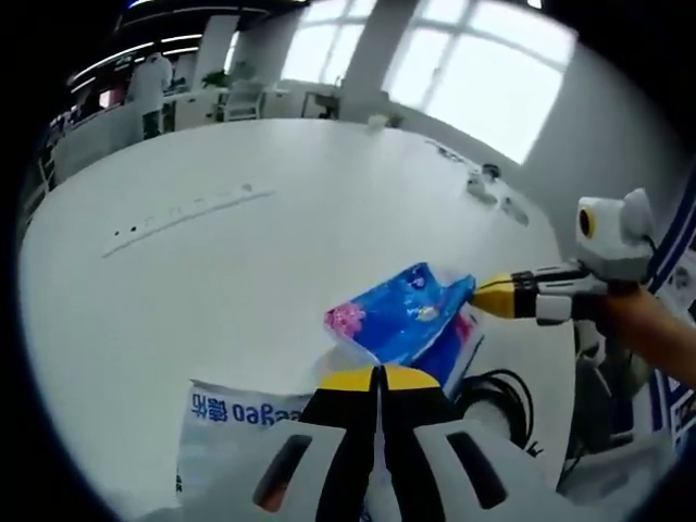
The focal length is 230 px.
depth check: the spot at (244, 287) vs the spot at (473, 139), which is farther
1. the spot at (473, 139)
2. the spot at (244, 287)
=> 1.
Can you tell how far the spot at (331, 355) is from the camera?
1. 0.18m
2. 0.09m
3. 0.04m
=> 1.
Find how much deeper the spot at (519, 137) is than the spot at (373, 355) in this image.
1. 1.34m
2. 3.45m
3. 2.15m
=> 1.
